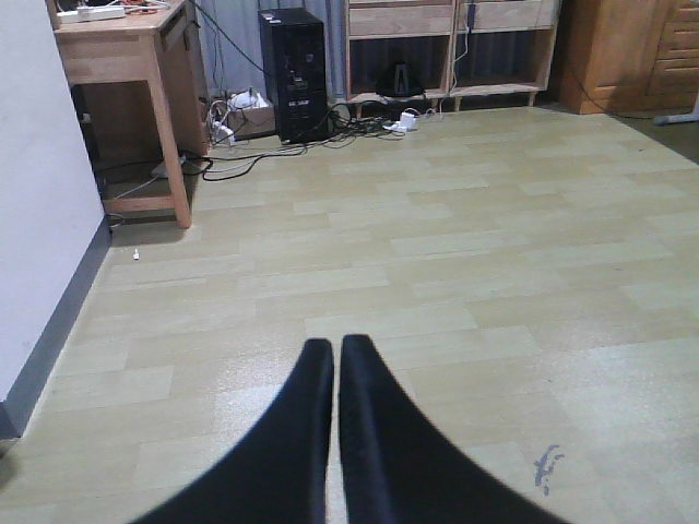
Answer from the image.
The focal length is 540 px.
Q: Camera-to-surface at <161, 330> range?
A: About 1.55 m.
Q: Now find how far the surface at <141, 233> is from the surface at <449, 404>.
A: About 1.39 m.
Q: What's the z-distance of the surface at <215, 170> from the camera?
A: About 2.58 m.
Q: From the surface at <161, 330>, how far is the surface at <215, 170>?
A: About 1.18 m.
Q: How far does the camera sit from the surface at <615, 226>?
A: About 1.97 m.
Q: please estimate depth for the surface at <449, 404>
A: About 1.15 m.
